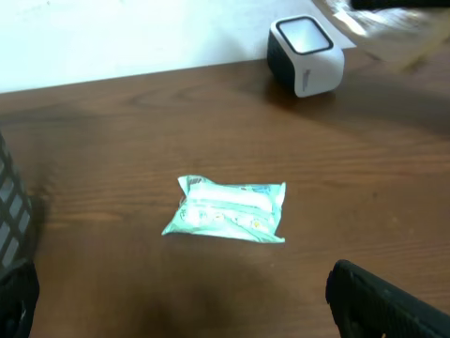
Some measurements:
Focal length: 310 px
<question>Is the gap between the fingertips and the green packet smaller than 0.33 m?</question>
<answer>Yes.</answer>
